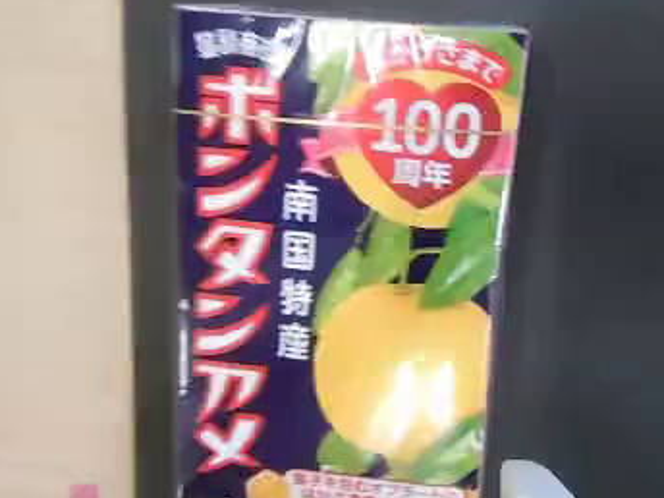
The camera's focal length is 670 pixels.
In this image, the depth of the box located at [346, 273] is roughly 0.148 m.
Of the spot at pixel [352, 95] and the spot at pixel [37, 375], the lower depth value goes to the spot at pixel [352, 95].
The Euclidean distance from the spot at pixel [29, 163] to the box located at [346, 273] measures 0.079 m.
The picture puts the spot at pixel [398, 14] at a depth of 0.141 m.
